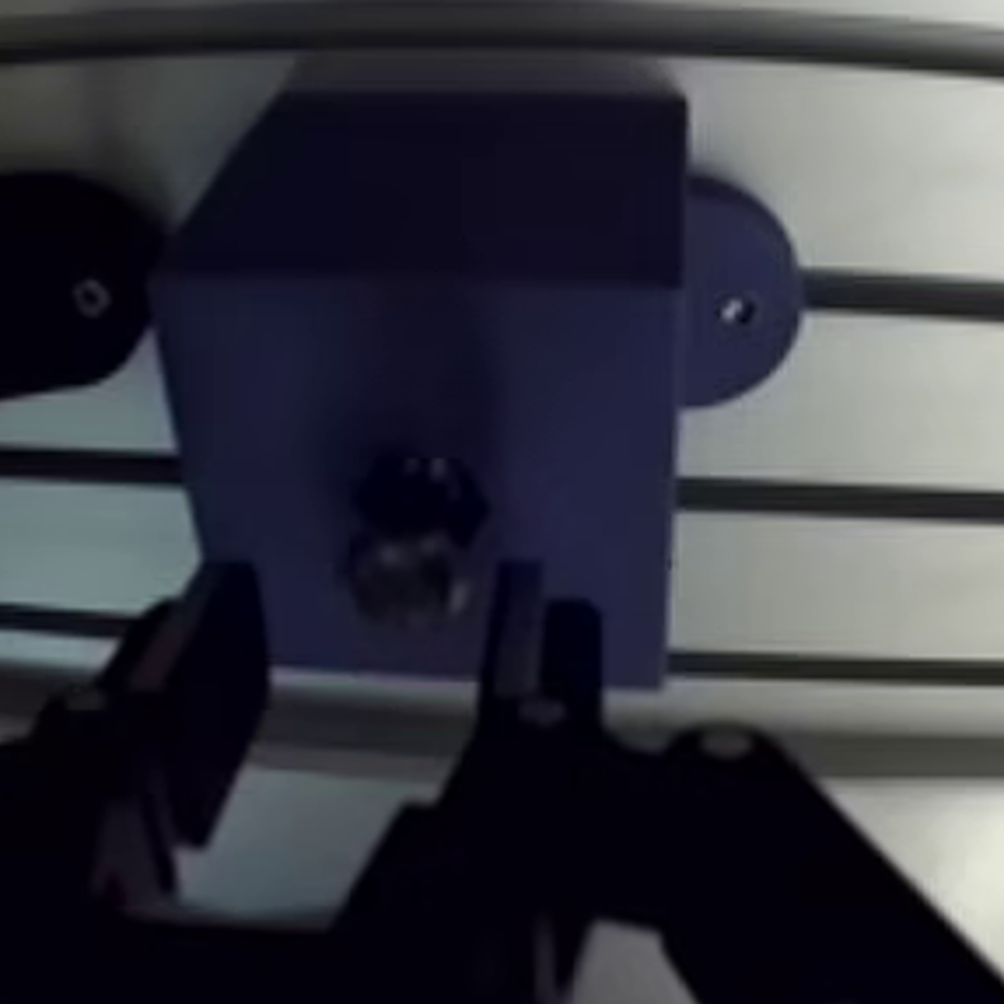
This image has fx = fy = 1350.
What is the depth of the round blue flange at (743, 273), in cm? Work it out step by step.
Actual size ≈ 3.7 cm
Edge pixels: (743, 194), (743, 390)
Apparent size = 390 − 194 = 196 px
Distance from the camera = focal length × actual size / apparent size = 1350 × 3.7 / 196 = 25.5 cm
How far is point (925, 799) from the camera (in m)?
0.324
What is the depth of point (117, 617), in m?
0.320
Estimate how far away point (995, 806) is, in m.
0.325
